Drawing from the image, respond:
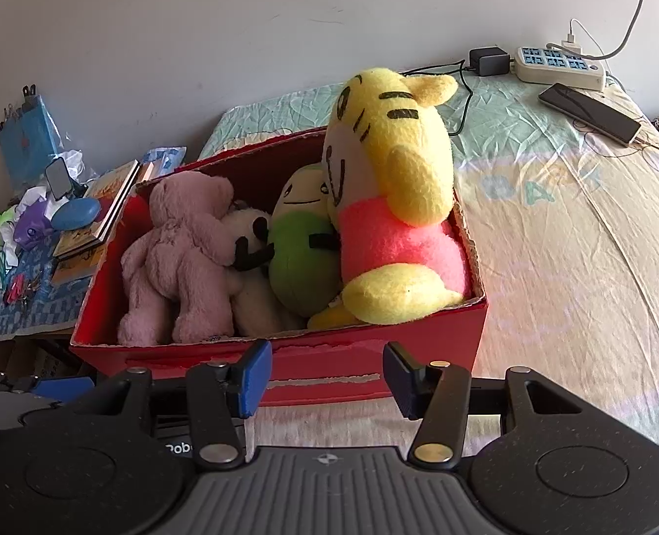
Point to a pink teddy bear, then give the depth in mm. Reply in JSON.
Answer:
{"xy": [180, 258], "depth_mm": 243}

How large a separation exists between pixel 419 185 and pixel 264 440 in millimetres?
236

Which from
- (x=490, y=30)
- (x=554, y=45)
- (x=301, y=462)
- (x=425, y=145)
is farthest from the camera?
(x=490, y=30)

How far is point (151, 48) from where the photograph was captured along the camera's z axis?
1.822ft

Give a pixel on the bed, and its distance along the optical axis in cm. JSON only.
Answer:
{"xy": [598, 258], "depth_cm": 28.9}

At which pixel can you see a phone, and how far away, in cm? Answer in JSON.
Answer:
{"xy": [588, 110], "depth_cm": 39.9}

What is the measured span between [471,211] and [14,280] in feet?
2.877

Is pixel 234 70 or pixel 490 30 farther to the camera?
pixel 234 70

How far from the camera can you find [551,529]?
0.116 ft

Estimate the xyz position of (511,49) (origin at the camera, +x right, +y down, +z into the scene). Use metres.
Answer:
(0.335, -0.398, 0.527)

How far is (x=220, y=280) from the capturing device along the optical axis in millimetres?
243

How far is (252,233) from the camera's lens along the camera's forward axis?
0.273 meters

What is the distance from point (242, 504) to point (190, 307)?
202 millimetres

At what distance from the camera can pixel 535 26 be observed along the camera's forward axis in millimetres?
480

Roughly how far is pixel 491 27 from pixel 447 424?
2.236 ft

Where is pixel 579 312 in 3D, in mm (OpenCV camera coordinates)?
(219, 41, 267)

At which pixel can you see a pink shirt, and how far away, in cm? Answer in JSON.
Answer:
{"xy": [381, 240], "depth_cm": 18.9}

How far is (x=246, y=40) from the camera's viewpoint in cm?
55.7

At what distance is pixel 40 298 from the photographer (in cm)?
49.9

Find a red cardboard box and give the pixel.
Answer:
(377, 366)

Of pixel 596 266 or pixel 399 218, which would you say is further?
pixel 596 266

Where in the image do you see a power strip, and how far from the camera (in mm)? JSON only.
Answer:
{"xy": [559, 66], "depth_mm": 444}

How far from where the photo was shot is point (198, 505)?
4.4 cm
